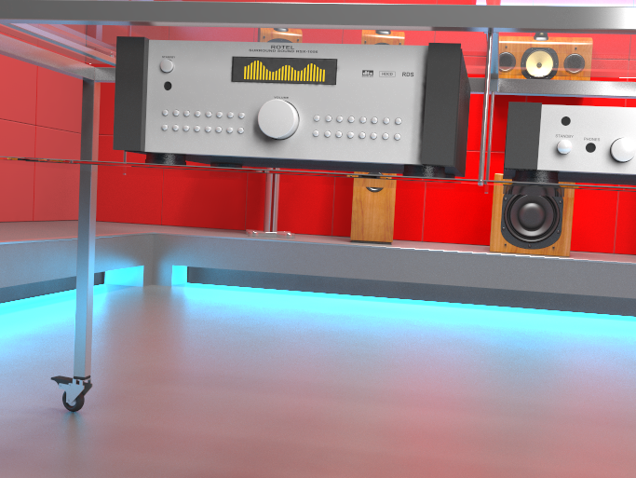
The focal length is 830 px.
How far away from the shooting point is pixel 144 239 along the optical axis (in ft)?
12.6

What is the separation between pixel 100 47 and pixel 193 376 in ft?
2.90

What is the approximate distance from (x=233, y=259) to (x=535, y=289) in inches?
54.4

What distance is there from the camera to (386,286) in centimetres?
391

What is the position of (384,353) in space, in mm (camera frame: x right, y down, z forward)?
(198, 342, 2452)

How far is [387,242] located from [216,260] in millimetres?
819

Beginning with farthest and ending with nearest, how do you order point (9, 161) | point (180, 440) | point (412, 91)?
1. point (180, 440)
2. point (9, 161)
3. point (412, 91)

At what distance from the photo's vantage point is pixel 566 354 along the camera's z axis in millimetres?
2591

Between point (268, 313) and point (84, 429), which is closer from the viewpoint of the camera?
point (84, 429)

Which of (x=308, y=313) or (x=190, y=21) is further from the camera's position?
(x=308, y=313)

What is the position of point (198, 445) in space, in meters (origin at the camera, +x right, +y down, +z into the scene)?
(-0.21, 0.37, 1.47)

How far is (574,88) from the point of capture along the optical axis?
4.63 ft

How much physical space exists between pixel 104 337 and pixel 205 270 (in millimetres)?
1622

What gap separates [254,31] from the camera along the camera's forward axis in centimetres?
121

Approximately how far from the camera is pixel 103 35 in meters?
1.32

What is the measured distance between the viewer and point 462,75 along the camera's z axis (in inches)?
41.2

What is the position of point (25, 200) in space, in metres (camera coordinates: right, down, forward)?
(-1.50, -0.20, 4.32)

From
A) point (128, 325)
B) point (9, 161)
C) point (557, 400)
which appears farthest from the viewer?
point (128, 325)

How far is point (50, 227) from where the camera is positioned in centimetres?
386

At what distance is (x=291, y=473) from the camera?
1339mm

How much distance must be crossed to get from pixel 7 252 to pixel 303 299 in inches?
52.5

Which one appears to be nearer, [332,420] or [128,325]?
[332,420]

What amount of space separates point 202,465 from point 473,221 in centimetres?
323
